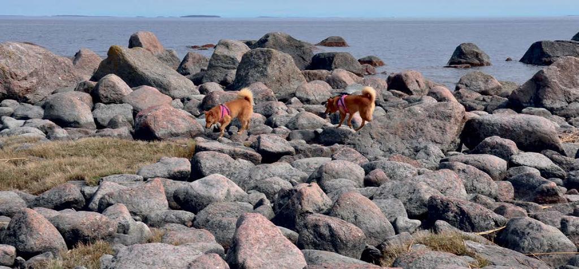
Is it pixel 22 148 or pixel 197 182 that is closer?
pixel 197 182

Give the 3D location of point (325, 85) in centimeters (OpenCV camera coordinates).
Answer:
(118, -159, 2120)

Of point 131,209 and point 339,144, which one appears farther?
point 339,144

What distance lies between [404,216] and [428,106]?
238 inches

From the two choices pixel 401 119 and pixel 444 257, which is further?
pixel 401 119

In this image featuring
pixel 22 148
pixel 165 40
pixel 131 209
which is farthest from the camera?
pixel 165 40

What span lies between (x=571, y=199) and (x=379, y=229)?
13.1 ft

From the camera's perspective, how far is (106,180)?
9.80 m

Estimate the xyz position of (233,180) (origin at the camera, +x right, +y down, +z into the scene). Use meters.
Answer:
(-0.88, 0.73, 10.27)

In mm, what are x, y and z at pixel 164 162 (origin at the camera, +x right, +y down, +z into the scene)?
(-2109, 469, 10945)

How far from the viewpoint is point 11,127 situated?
14883 mm

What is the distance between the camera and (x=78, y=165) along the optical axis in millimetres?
11023

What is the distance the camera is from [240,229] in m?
6.35

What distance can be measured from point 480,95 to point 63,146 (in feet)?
51.3

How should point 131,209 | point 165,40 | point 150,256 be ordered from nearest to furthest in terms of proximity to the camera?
1. point 150,256
2. point 131,209
3. point 165,40

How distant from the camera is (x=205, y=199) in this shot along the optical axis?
8.93 m

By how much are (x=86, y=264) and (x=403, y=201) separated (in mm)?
4260

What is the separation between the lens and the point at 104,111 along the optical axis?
16016mm

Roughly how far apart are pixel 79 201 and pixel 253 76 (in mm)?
12833

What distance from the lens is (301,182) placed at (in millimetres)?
10328

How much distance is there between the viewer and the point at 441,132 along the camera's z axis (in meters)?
13.4

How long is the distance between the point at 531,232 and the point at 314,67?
25.6 m

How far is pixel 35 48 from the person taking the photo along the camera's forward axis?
1998 cm
